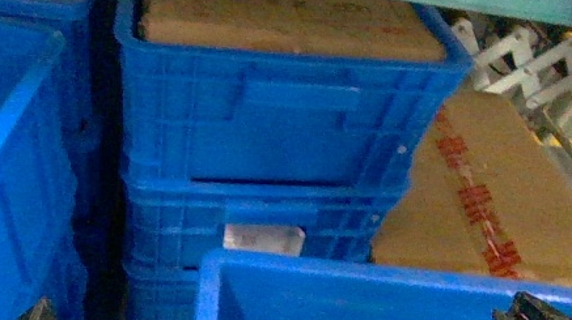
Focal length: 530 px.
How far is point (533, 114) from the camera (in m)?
1.185
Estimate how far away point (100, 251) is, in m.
0.743
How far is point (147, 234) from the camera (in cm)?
61.1
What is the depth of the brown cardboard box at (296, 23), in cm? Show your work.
Physical size: about 29.6 cm
Edges: (144, 2), (442, 44)
Size in pixels = sqrt((442 - 144)^2 + (44 - 2)^2) = 301 px
Depth = focal length * physical size / size in pixels = 530 * 29.6 / 301 = 52.1 cm
